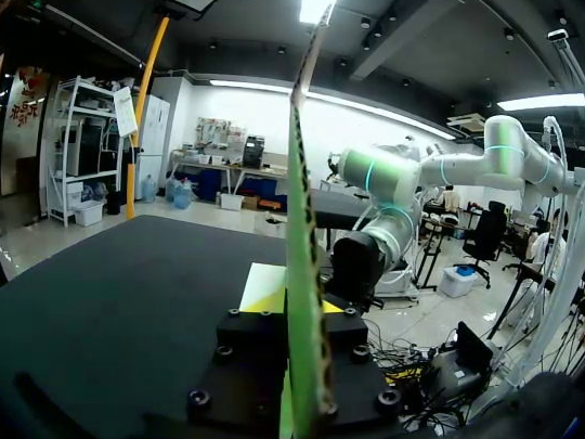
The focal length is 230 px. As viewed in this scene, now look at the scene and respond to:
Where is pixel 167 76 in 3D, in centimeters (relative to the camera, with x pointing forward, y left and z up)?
(374.9, 277.4, 310.1)

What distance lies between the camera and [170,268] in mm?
442

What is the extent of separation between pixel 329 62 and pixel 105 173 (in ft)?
15.318

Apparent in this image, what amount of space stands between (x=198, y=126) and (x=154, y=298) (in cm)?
514.4

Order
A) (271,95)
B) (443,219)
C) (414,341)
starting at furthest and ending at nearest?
1. (271,95)
2. (443,219)
3. (414,341)

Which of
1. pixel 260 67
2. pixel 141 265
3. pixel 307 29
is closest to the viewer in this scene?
pixel 141 265

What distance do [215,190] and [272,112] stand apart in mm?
2087

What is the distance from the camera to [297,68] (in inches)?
156.58

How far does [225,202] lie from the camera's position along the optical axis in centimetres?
404.1

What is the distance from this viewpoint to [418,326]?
4.811ft

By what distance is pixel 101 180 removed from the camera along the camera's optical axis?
2522 millimetres

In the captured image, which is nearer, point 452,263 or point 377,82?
point 452,263

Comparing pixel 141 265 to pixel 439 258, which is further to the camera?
pixel 439 258

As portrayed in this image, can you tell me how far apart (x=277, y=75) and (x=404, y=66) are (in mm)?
2601

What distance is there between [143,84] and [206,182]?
3667 millimetres

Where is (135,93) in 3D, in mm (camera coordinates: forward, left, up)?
(2841, 2745, 2141)

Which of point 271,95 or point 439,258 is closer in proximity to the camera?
point 439,258

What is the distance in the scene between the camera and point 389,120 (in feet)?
15.484

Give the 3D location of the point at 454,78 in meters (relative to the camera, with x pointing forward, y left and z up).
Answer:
(2.981, -3.182, 2.693)

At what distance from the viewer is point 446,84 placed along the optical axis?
130.90 inches

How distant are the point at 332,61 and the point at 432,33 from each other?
241.1 centimetres

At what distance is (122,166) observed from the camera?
2.972 meters

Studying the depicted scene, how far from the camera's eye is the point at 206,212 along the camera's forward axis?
3601mm
